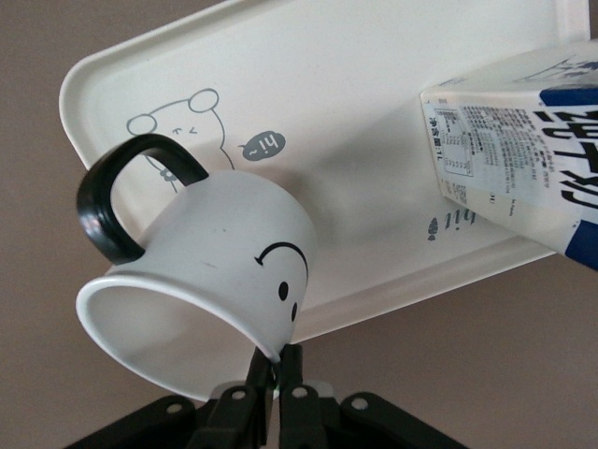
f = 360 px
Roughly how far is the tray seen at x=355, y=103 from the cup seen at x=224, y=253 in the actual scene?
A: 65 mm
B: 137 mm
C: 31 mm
B
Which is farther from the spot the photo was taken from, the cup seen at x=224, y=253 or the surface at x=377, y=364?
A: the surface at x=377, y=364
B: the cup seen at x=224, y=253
A
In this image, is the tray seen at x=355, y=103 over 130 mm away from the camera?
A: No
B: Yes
B
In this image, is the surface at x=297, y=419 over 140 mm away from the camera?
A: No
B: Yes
A
